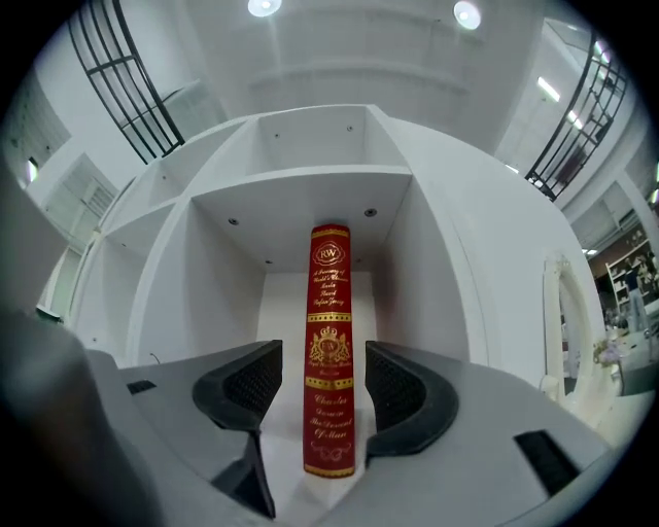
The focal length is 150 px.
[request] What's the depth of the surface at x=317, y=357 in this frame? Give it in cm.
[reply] Maybe 12.7 cm.
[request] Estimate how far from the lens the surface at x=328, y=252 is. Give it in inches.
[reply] Roughly 6.7 in.
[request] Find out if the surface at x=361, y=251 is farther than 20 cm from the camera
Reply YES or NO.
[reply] YES
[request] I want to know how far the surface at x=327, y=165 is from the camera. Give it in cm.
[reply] Close to 39.5 cm.
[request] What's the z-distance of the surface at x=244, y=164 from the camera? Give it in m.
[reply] It's about 0.252 m away.
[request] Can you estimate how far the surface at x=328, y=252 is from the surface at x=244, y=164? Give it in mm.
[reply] I'd say 259 mm.
